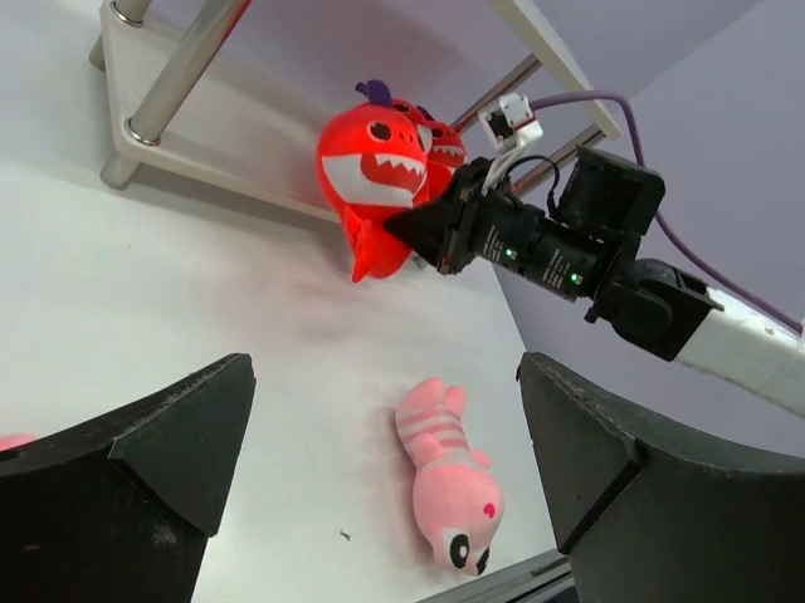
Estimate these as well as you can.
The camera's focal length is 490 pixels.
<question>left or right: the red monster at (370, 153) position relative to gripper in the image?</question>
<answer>left</answer>
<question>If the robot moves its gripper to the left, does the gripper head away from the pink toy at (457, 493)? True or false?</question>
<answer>true</answer>
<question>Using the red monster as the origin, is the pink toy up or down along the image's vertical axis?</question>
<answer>down</answer>
